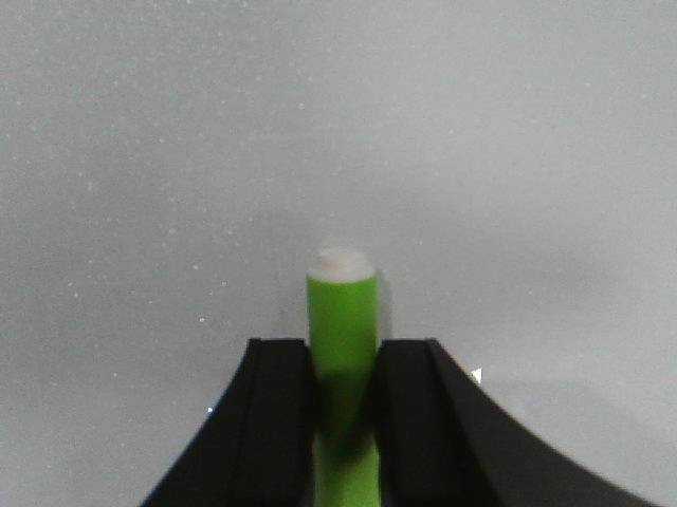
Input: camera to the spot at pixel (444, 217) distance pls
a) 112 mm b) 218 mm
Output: a
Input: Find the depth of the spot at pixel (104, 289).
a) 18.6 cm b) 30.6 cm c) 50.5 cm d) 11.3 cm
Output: d
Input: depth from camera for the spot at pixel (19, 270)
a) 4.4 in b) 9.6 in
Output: a
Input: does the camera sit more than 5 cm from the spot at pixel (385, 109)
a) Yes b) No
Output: a
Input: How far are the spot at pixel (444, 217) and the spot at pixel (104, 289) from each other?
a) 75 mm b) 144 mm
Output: a
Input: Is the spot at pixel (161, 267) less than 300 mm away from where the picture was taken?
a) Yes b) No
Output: a
